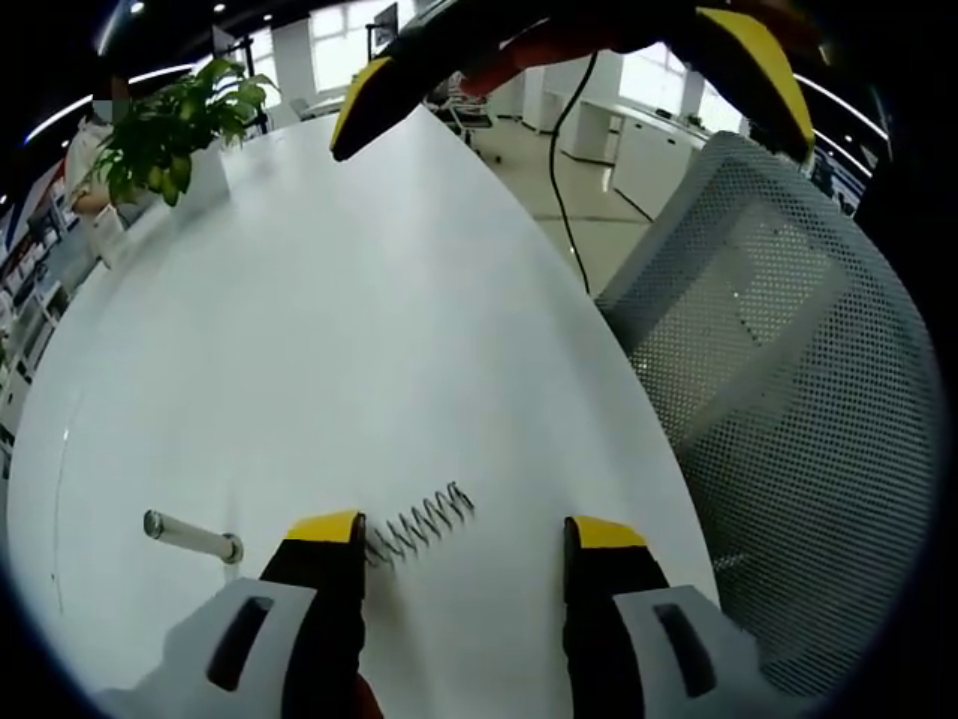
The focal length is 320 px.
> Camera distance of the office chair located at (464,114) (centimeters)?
189.5 centimeters.
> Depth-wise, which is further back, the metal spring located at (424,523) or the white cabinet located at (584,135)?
The white cabinet.
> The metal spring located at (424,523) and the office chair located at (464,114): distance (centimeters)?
277.1 centimeters.
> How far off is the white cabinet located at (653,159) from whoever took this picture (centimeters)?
165.7 centimeters.
